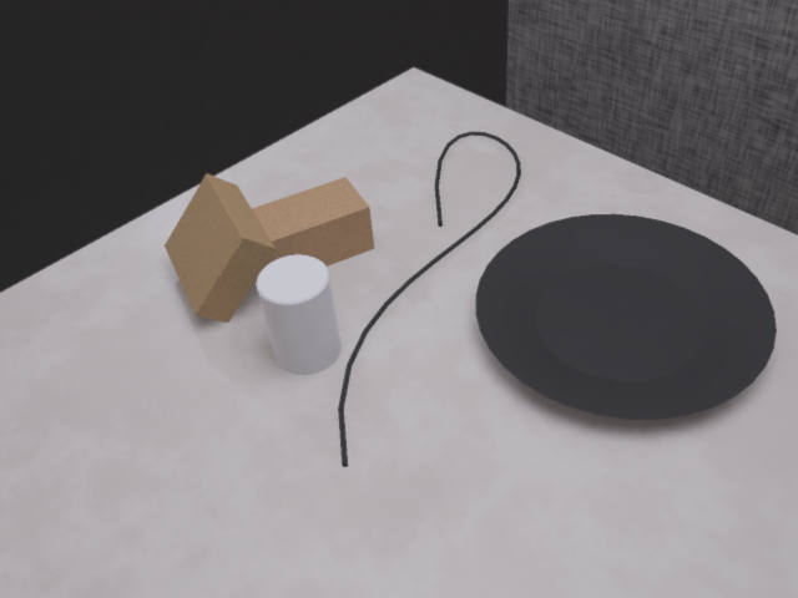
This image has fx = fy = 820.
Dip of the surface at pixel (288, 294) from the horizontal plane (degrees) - 0°
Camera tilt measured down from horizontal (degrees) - 44°
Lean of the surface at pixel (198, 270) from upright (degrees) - 42°
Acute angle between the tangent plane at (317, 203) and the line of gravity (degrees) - 90°
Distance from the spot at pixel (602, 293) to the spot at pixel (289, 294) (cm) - 25.7 centimetres
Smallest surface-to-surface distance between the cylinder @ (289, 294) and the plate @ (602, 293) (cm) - 10.7 centimetres
